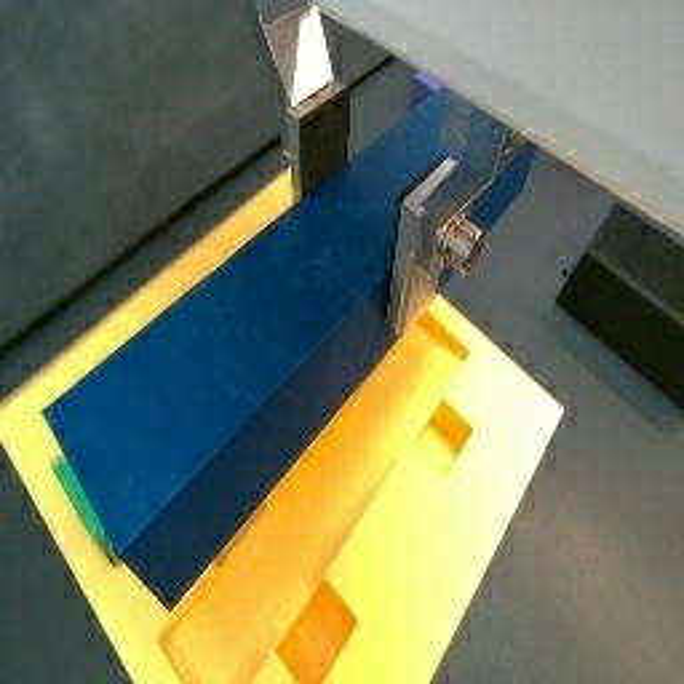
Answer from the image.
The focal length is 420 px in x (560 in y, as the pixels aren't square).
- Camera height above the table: 0.265 m
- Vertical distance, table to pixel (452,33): 0.235 m
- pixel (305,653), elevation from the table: 0.029 m
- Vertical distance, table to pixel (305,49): 0.201 m
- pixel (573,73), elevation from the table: 0.239 m
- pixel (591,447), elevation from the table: 0.000 m
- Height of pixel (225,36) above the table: 0.067 m
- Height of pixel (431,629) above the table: 0.054 m
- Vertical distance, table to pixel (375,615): 0.054 m
